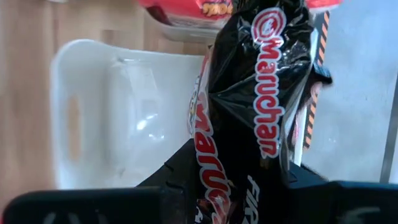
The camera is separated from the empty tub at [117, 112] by 23 centimetres.
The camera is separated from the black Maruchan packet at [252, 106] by 6 centimetres.
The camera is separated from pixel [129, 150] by 24 centimetres.
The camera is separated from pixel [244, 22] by 7 centimetres.
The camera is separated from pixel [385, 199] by 3 centimetres.
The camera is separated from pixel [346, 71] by 117 centimetres.
